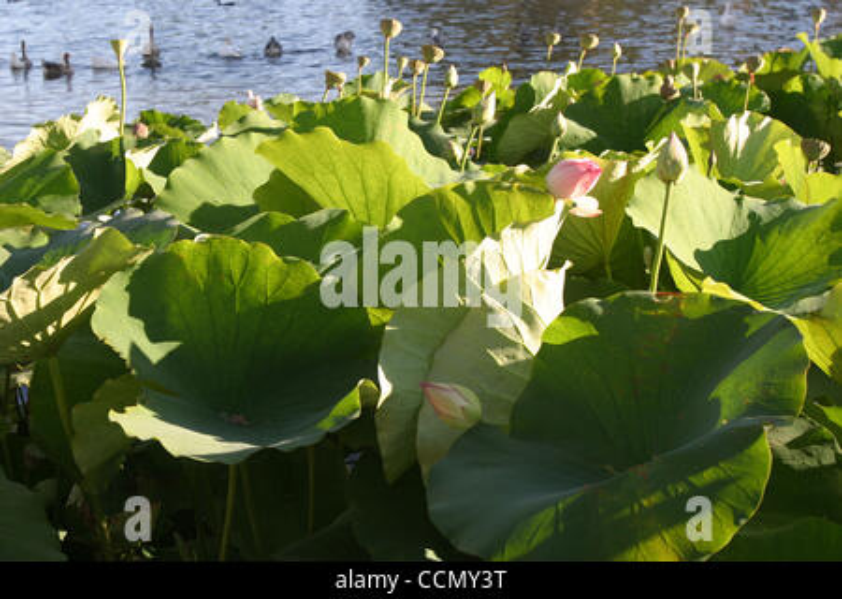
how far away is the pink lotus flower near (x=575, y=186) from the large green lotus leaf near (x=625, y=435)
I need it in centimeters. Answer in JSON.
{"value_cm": 39.0}
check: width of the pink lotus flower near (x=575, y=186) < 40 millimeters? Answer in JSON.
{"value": false}
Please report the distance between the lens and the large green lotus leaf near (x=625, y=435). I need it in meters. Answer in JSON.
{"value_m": 2.094}
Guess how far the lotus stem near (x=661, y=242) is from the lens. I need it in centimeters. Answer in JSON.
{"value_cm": 225.6}
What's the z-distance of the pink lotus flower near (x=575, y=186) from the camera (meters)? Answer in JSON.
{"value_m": 2.230}
